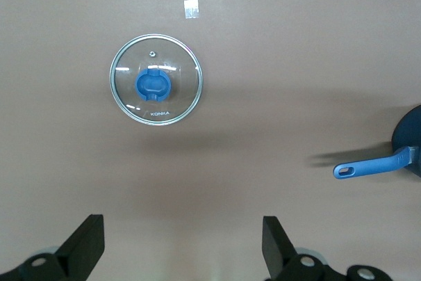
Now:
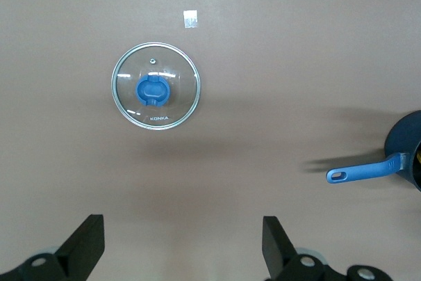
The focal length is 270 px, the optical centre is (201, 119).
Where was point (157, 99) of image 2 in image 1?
[157, 94]
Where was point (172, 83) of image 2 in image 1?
[173, 76]
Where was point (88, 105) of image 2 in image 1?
[86, 100]
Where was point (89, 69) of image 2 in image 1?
[86, 63]
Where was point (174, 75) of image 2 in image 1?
[175, 68]
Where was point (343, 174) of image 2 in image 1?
[351, 169]
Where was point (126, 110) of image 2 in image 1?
[126, 105]
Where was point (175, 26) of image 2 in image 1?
[175, 17]
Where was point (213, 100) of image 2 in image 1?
[216, 94]
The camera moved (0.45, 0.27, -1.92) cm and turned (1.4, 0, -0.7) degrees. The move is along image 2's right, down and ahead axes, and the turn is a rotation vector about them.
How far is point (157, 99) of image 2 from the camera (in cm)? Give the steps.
In image 1: (157, 94)
Lens distortion: small
Without the rotation = (157, 94) rotated by (-1.4, 0, 0.7) degrees = (157, 100)
Shift in y = 100 - 99 = 1 px, too small to triangulate
Depth by eye ~ 50.0 cm
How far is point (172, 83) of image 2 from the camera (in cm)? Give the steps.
In image 1: (173, 76)
Lens distortion: small
Without the rotation = (173, 76) rotated by (-1.4, 0, 0.7) degrees = (174, 82)
Shift in x = 174 - 172 = 2 px, too small to triangulate
Depth by eye ~ 52.6 cm
